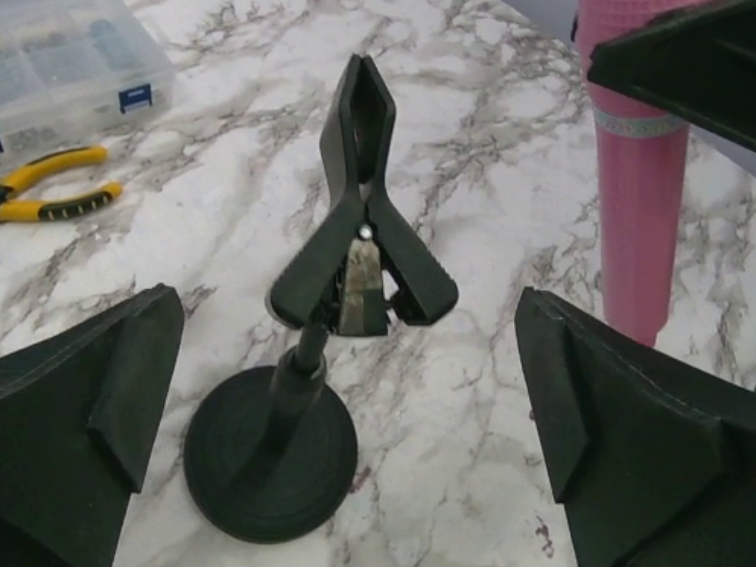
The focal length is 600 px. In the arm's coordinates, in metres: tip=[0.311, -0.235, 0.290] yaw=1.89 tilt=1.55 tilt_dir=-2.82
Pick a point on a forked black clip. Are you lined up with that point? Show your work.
Forked black clip: pixel (330, 286)
Going straight down, the gripper lands at: (344, 312)
Gap right in the picture ≈ -0.004 m
Gap up in the picture ≈ 0.008 m
Picture right, in the arm's axes = (cos(yaw), sin(yaw)) = (cos(1.89), sin(1.89)) = (-0.314, 0.949)
Picture up, in the arm's axes = (-sin(yaw), cos(yaw)) = (-0.949, -0.314)
Move = gap right * picture right + gap up * picture up = -0.004 * (-0.314, 0.949) + 0.008 * (-0.949, -0.314) = (-0.006, -0.006) m
Goal = tip + move = (0.311, -0.235) + (-0.006, -0.006) = (0.305, -0.241) m
Distance to move = sqrt((-0.006)^2 + (-0.006)^2) = 0.008 m
Lined up (within 0.02 m)? 0.008 < 0.02, so yes
